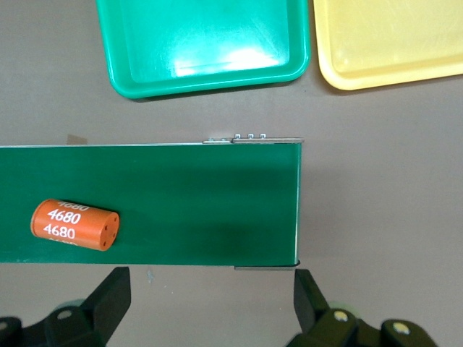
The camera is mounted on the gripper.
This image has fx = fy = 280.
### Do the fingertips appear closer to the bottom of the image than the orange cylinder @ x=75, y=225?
Yes.

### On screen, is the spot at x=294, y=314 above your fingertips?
No.

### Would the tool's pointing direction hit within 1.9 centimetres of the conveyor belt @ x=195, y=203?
No.

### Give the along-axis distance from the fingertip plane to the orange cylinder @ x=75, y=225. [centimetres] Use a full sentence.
Along where the gripper points, the separation between its tips and the orange cylinder @ x=75, y=225 is 14.3 centimetres.

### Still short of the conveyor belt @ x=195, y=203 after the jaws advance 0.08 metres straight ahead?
Yes.

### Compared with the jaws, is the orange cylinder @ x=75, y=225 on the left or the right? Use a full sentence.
Horizontally, the orange cylinder @ x=75, y=225 is offset from the gripper to the left.

